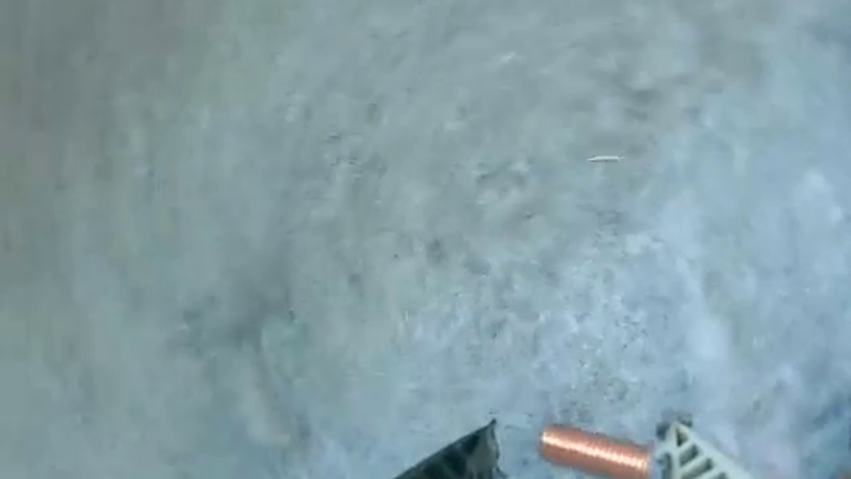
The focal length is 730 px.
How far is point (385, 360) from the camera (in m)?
0.200
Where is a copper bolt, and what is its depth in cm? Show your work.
Location: (584, 450)
Endpoints: (541, 439), (649, 468)
Size in pixels = √((649 - 541)² + (468 - 439)²) = 112 px
Physical size ≈ 2.7 cm
Distance from the camera = focal length × physical size / size in pixels = 730 × 2.7 / 112 = 17.6 cm
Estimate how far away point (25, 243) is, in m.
0.250
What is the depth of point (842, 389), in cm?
16.1
